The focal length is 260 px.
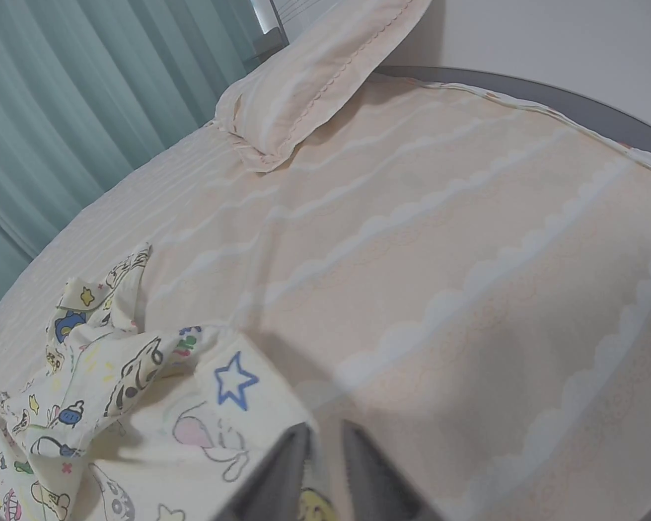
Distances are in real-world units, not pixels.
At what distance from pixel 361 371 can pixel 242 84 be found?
0.749 meters

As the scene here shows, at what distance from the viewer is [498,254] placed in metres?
0.138

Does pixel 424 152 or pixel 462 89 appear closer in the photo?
pixel 424 152

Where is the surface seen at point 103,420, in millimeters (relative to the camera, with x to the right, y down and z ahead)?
(-108, 74, 84)

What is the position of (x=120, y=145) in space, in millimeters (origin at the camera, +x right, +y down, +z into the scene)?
(-1015, -608, 1029)

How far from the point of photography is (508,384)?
9.0 centimetres

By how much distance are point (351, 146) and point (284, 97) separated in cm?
12.7

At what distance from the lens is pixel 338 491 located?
0.079 meters

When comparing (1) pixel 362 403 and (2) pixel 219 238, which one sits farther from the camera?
(2) pixel 219 238

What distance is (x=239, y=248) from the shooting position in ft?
0.705

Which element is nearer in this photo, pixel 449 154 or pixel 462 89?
pixel 449 154

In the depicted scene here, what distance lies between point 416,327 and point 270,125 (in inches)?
12.91

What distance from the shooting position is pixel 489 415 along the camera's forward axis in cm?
8.4

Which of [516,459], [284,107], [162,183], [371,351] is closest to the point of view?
[516,459]

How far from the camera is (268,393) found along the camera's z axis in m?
0.094

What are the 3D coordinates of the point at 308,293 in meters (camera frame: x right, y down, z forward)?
(-0.010, 0.021, 0.159)

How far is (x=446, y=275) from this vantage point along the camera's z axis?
0.140 m

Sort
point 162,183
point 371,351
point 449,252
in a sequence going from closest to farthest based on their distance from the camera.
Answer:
point 371,351, point 449,252, point 162,183

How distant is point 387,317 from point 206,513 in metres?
0.134

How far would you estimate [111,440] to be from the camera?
0.098 metres

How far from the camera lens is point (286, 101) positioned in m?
0.326

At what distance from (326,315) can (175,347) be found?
83mm

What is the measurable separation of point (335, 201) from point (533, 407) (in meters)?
0.197
